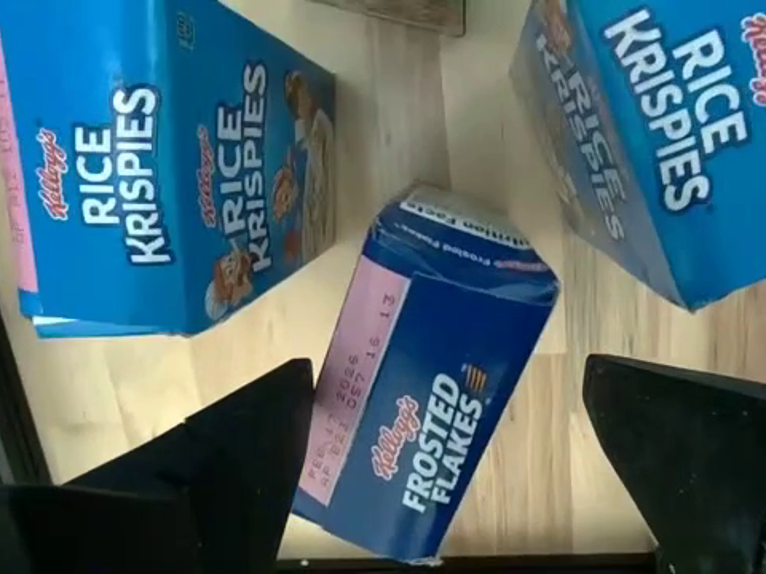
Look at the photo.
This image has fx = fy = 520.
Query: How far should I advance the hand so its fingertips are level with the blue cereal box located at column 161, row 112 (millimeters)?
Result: 9
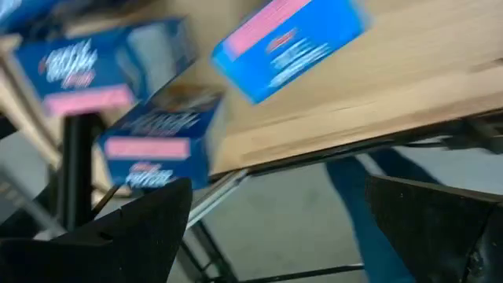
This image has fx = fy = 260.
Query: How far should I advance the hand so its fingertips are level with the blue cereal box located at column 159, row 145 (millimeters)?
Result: 70
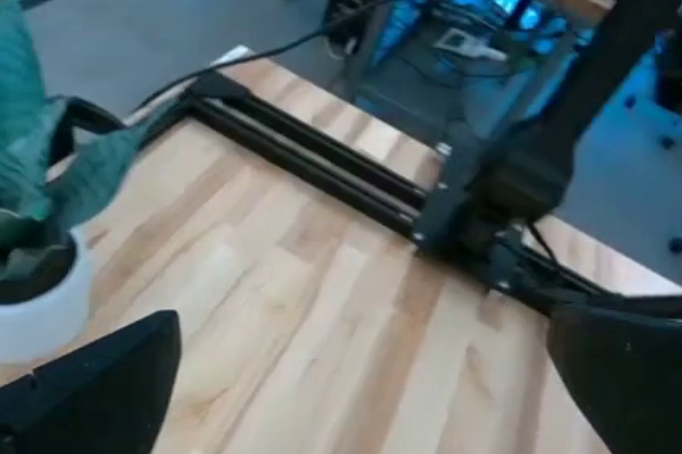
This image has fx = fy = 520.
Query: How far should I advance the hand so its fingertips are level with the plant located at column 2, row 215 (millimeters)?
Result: 124
